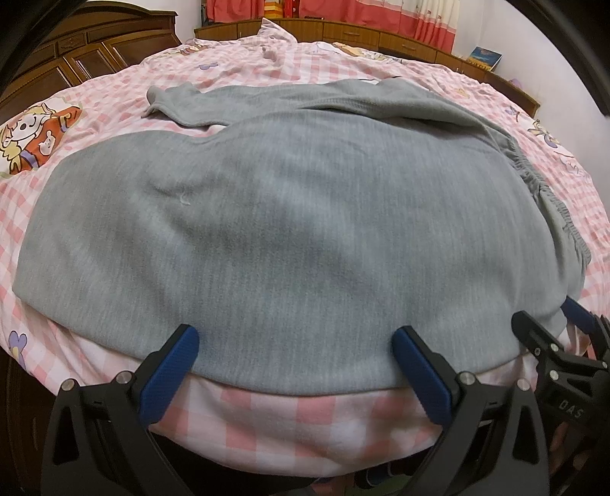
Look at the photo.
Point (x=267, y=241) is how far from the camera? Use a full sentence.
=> Point (x=267, y=241) lies at roughly 4.3 inches from the camera.
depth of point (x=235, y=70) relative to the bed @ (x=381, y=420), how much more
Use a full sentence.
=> Depth-wise, point (x=235, y=70) exceeds the bed @ (x=381, y=420) by 8.8 inches.
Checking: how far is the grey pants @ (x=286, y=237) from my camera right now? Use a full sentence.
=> Measured from the camera, the grey pants @ (x=286, y=237) are 4.3 inches away.
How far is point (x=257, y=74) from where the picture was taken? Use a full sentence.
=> Judging by eye, point (x=257, y=74) is 12.3 inches from the camera.
